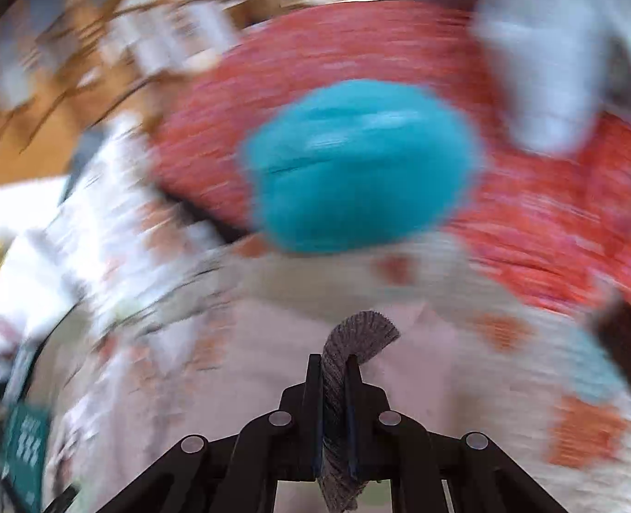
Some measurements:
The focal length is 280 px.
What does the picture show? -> A black gripper holds a grey ribbed strip of fabric above a cluttered, blurry spread of cloths and other items.
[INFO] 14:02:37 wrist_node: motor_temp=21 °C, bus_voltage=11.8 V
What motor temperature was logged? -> 21 °C
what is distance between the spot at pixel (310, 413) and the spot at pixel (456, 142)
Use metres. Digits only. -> 0.387
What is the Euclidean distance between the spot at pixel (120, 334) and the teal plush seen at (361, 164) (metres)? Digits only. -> 0.642
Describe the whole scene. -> A black two-fingered gripper at the bottom holds a grey ribbed piece of fabric over a pale pink cloth and a patterned light-coloured textile. Behind it are a rounded teal object and a large red textured fabric, with a pale grey object at the upper right. The left side is cluttered with whitish crumpled material and a dark green item, and the background is blurry.
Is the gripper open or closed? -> Closed on a grey fabric item
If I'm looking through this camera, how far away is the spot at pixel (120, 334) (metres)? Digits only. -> 0.550
